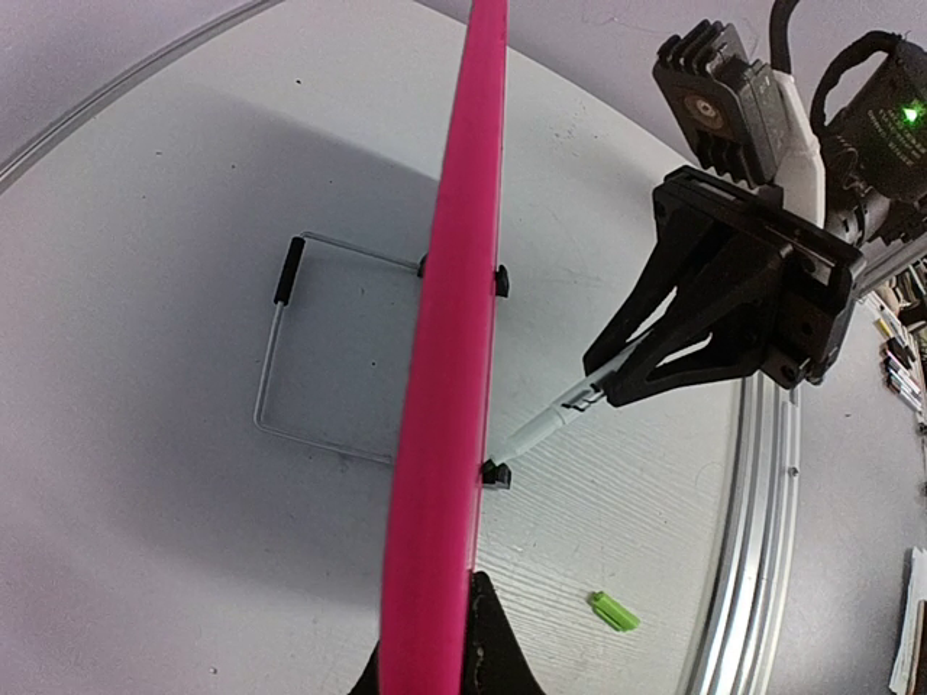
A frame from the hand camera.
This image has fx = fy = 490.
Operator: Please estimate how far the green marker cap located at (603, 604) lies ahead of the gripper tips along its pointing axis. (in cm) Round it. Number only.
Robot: 13
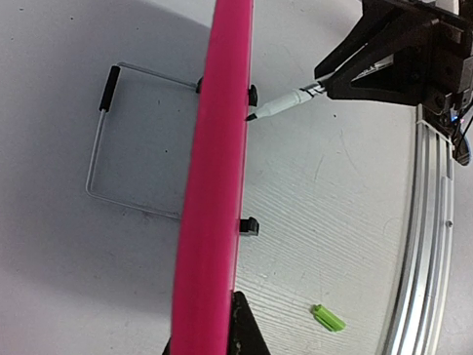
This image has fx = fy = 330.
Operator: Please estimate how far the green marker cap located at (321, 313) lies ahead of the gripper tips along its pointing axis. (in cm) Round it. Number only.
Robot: 13
